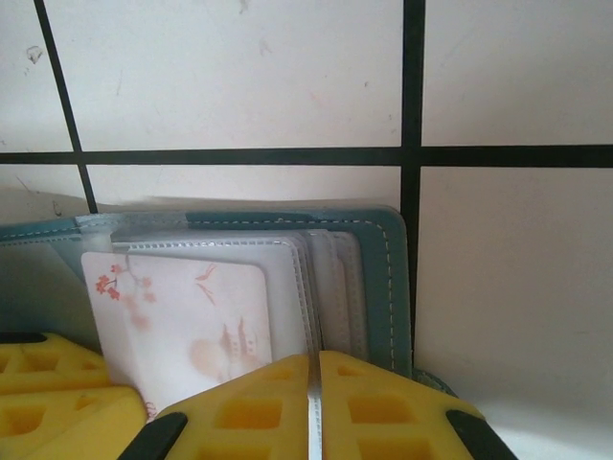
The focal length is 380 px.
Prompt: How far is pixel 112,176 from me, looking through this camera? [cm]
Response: Approximately 11.3 cm.

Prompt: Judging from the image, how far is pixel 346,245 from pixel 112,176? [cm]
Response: Best guess: 7.6 cm.

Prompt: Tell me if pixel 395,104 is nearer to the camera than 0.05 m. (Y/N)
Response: N

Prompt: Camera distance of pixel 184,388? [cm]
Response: Roughly 11.0 cm from the viewpoint.

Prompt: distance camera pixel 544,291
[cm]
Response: The depth is 7.5 cm.

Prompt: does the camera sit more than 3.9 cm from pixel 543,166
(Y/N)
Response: Y

